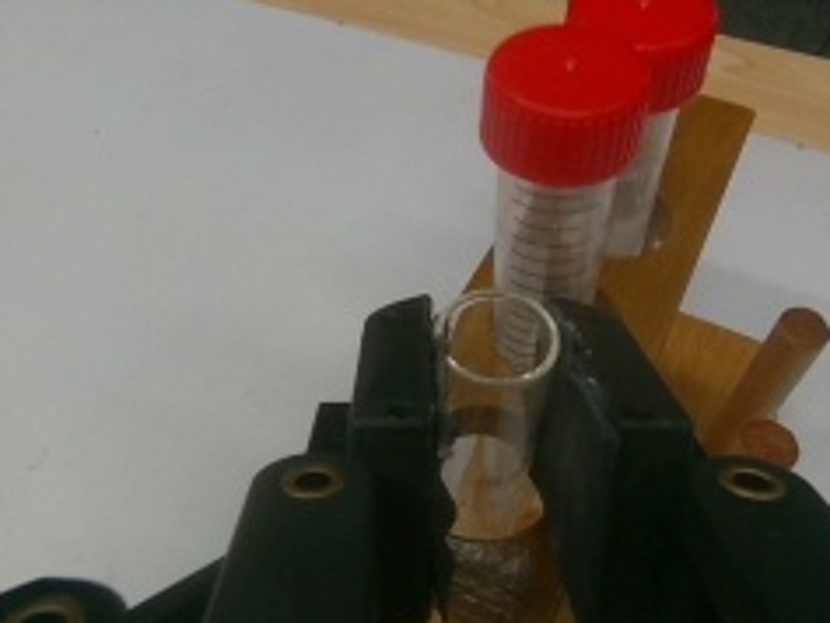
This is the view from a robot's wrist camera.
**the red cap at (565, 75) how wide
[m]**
0.019 m

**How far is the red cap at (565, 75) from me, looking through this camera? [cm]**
9.3 cm

